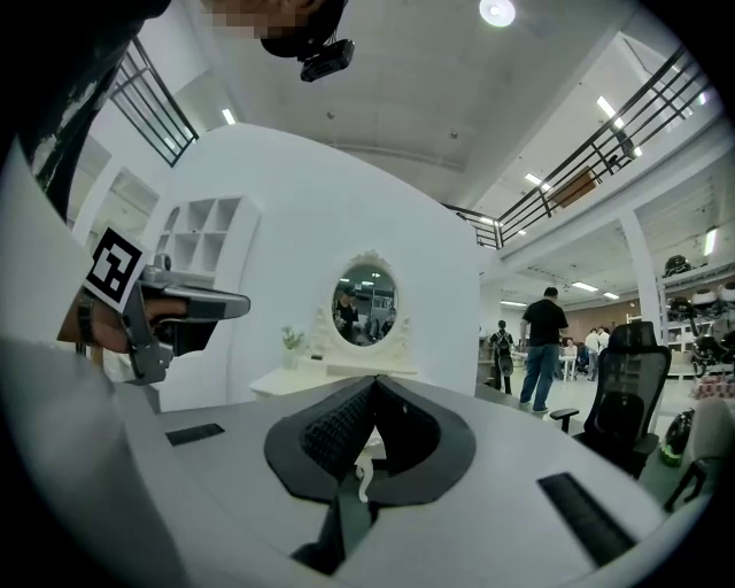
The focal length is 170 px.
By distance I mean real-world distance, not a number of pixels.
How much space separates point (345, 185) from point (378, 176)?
318 millimetres

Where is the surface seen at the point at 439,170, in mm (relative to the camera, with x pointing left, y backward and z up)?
(-1924, -4259, 3566)

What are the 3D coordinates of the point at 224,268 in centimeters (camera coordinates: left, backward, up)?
(100.4, -96.0, 16.9)

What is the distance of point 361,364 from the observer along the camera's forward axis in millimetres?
1010

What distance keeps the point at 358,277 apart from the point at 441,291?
60.5 centimetres

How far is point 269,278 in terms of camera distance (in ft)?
3.710

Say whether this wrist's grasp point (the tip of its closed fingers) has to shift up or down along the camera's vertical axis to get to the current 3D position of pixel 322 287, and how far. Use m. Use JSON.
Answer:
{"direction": "up", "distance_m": 0.089}

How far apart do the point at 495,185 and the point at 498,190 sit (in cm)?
19.4

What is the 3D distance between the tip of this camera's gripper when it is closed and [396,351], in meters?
1.041

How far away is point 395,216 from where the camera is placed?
1295mm

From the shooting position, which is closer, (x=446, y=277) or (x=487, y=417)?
(x=487, y=417)

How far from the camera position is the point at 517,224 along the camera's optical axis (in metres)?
2.638

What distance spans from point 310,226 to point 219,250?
2.263 feet

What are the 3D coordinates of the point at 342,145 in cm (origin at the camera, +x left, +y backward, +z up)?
(83.7, -392.0, 409.6)

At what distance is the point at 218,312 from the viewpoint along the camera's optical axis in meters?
0.162

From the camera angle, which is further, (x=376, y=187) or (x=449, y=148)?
(x=449, y=148)

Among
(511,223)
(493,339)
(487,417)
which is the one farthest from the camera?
(493,339)

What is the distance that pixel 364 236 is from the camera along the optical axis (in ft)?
4.045

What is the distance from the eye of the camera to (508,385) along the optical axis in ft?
9.387

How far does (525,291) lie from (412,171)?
4616mm

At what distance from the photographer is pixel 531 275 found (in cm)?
296.0

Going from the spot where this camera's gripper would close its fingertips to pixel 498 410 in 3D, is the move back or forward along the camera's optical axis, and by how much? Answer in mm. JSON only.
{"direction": "back", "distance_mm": 47}

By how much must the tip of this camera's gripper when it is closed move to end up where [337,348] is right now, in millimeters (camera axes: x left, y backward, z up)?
(221, -955, -299)

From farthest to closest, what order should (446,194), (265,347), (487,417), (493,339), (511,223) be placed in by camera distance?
1. (446,194)
2. (493,339)
3. (511,223)
4. (265,347)
5. (487,417)

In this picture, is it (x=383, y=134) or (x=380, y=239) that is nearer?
(x=380, y=239)

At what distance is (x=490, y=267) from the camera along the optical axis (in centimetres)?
306.5

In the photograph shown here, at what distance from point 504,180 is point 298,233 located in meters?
5.398
